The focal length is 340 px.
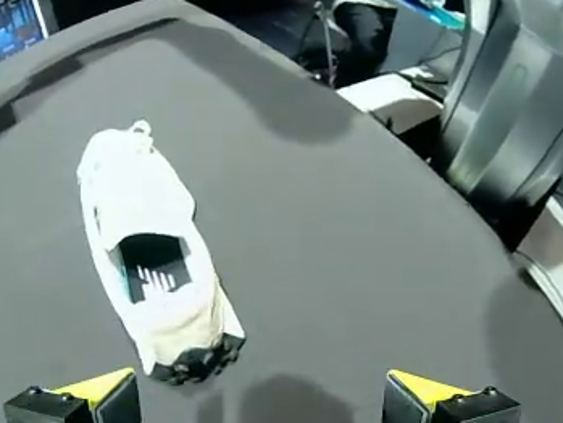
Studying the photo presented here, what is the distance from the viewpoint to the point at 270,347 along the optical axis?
0.926 ft

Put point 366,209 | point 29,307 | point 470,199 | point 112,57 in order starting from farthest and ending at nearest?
point 470,199
point 112,57
point 366,209
point 29,307

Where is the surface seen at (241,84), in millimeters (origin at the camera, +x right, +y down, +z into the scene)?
(-62, -201, 512)

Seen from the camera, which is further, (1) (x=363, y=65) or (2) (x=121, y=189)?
(1) (x=363, y=65)

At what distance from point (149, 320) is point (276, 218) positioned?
0.196 meters

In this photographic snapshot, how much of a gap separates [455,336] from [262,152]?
1.012 feet

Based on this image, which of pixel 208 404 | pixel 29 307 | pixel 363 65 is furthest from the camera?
pixel 363 65

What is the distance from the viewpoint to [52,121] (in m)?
0.451

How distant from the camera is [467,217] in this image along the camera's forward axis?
39.1cm

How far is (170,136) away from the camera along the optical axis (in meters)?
0.432

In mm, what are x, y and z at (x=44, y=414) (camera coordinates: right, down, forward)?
(-57, 46, 56)

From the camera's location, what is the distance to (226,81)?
0.516m

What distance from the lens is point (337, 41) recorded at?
1562mm

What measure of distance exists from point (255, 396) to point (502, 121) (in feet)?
2.085

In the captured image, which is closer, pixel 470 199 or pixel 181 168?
pixel 181 168

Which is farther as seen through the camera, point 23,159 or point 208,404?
point 23,159

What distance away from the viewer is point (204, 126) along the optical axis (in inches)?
17.55

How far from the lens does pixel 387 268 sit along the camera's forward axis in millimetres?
339

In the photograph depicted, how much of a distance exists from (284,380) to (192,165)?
266 millimetres

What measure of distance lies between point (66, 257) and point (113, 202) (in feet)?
0.452

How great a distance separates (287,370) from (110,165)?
0.776 ft

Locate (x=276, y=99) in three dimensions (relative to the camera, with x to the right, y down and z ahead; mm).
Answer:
(-7, -168, 493)

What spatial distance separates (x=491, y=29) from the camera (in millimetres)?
507
